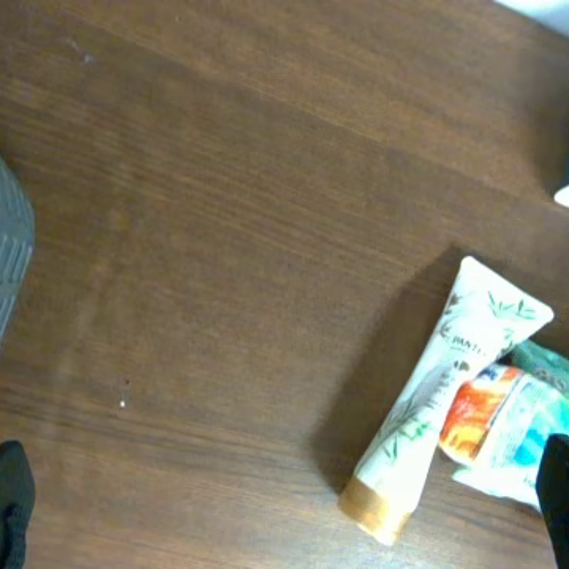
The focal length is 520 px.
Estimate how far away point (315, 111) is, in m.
0.393
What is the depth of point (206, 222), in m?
0.375
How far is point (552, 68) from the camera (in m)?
0.436
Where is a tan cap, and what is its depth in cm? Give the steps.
Position in the image: (380, 519)
Endpoints: (343, 493), (398, 529)
Size in pixels = sqrt((398 - 343)^2 + (529 - 493)^2) = 66 px
Actual size ≈ 4.5 cm
Distance = focal length * actual size / size in pixels = 520 * 4.5 / 66 = 35.5 cm
